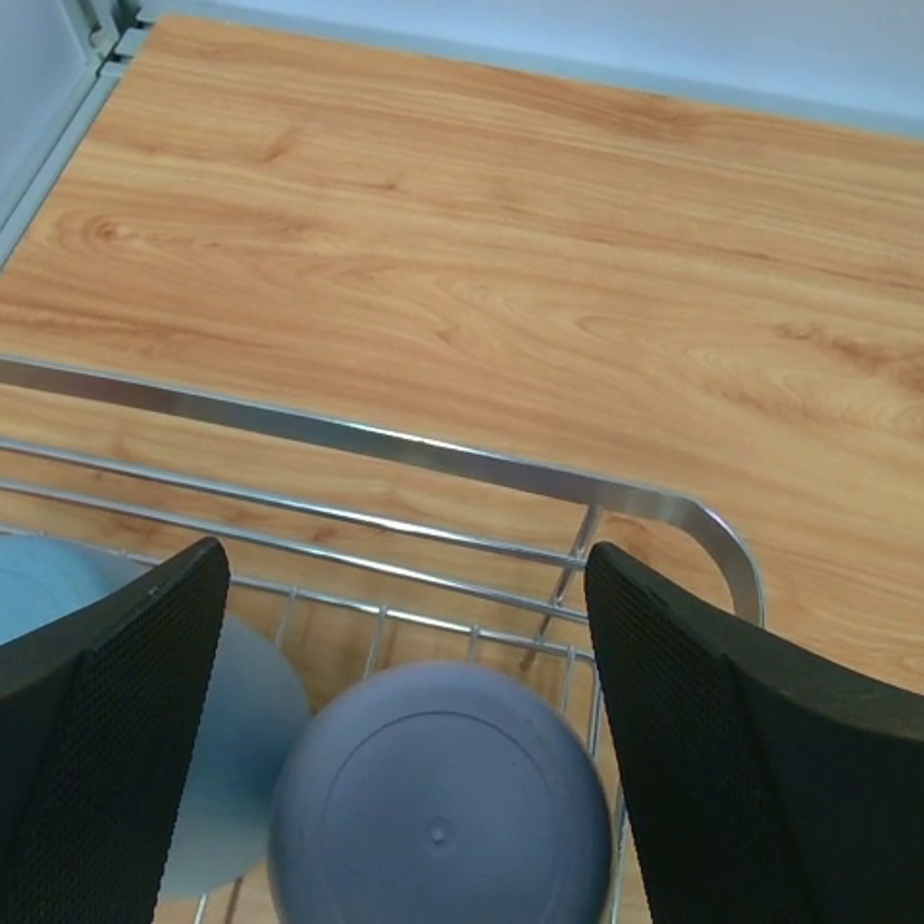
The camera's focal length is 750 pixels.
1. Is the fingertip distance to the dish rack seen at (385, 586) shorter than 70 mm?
no
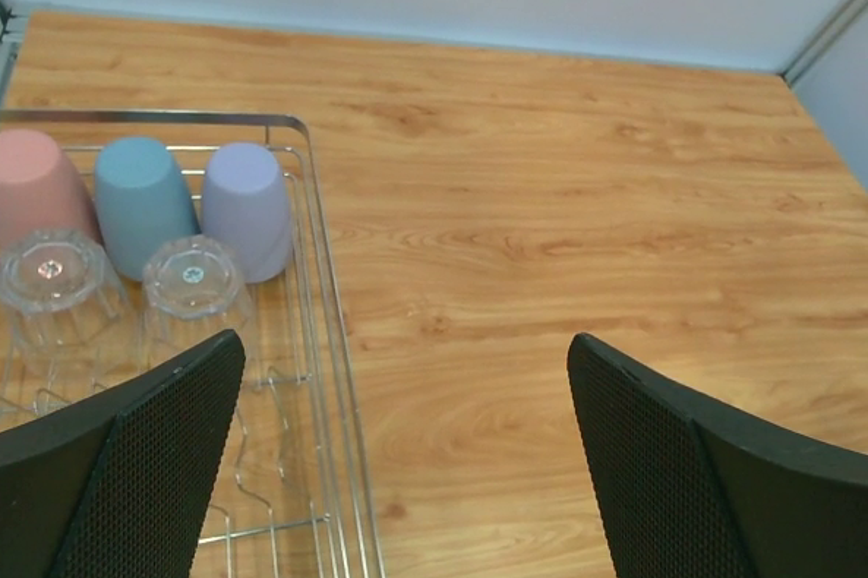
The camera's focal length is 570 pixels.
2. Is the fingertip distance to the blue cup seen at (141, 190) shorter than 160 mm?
no
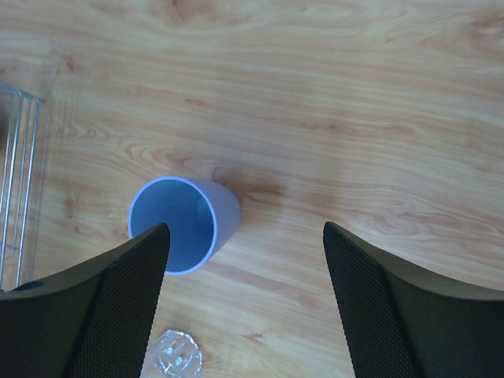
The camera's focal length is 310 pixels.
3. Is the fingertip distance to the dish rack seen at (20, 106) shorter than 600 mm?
yes
